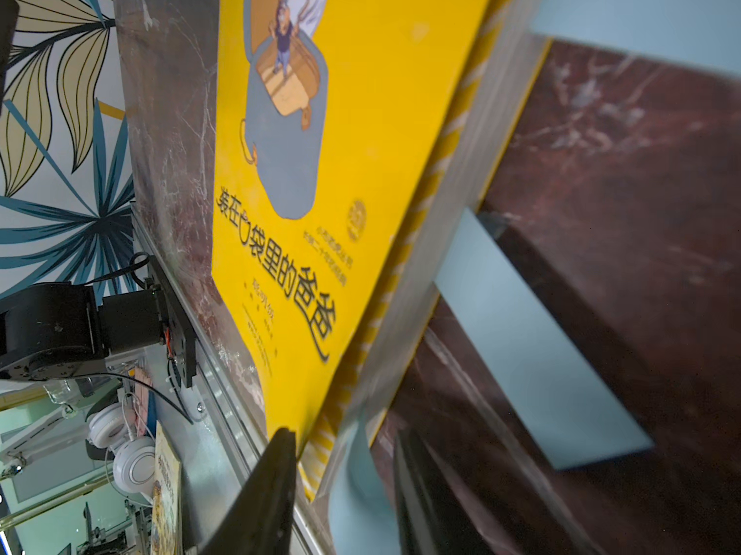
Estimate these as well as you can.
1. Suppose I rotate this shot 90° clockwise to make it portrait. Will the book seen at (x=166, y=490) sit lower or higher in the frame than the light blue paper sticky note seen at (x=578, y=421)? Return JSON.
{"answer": "higher"}
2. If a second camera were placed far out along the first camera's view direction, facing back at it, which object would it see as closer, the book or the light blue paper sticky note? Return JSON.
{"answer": "the book"}
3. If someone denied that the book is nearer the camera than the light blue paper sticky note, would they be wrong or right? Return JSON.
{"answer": "right"}
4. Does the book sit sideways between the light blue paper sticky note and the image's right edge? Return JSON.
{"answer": "no"}
